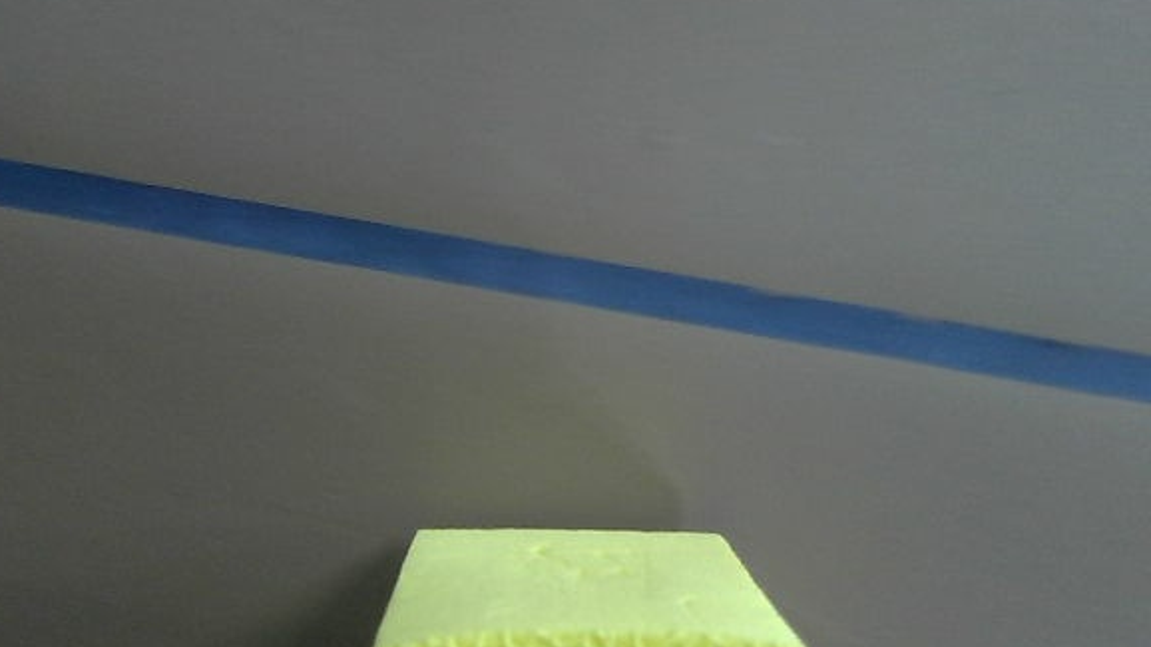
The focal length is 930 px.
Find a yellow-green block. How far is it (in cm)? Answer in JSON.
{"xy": [510, 624], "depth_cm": 13.3}
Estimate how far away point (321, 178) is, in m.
0.193
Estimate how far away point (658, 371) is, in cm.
19.3
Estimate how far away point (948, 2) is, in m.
0.197
